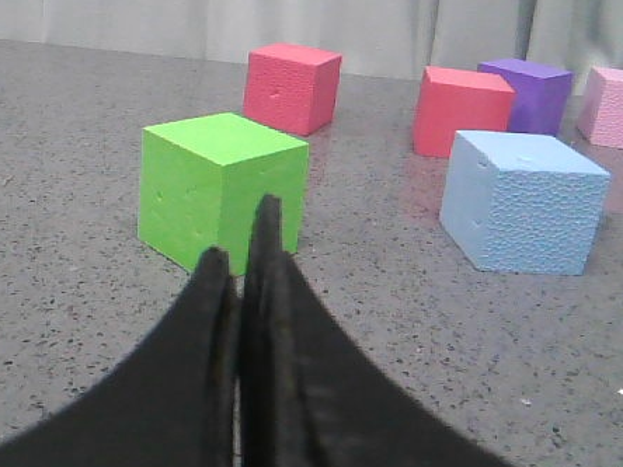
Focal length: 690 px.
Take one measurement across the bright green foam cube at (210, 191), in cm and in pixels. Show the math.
Actual size: about 8.3 cm
Opposite edges: (140, 185), (302, 200)
Size in the image = sqrt((302 - 140)^2 + (200 - 185)^2) = 163 px
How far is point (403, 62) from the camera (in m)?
0.798
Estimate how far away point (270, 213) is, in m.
0.128
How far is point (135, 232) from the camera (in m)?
0.368
